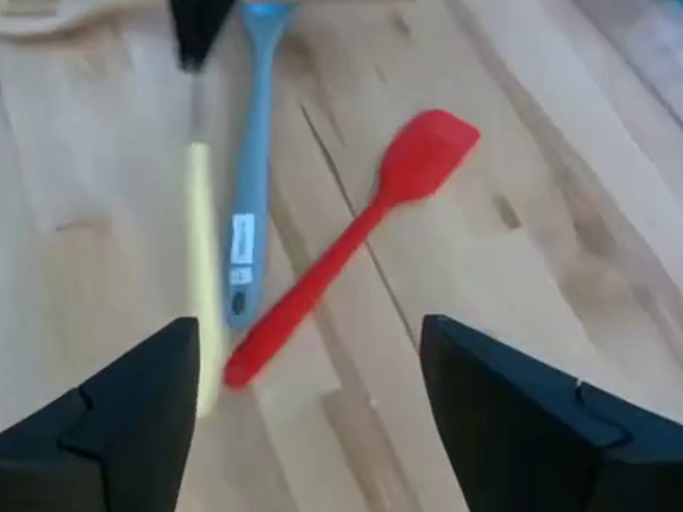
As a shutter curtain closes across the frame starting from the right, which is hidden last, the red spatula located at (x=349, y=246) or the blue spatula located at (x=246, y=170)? the blue spatula
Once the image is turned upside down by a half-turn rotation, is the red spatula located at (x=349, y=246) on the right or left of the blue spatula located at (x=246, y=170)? left
